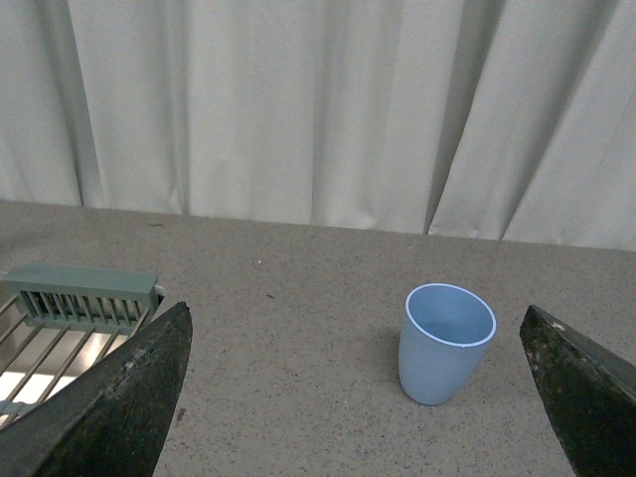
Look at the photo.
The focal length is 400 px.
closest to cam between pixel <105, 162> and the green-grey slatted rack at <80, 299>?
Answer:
The green-grey slatted rack at <80, 299>.
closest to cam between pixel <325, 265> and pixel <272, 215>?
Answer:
Pixel <325, 265>.
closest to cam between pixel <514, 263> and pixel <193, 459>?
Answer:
Pixel <193, 459>.
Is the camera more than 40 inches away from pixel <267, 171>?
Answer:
No.
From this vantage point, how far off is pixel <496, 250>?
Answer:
Approx. 24.9 inches.
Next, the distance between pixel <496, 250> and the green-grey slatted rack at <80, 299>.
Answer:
Approx. 23.9 inches.
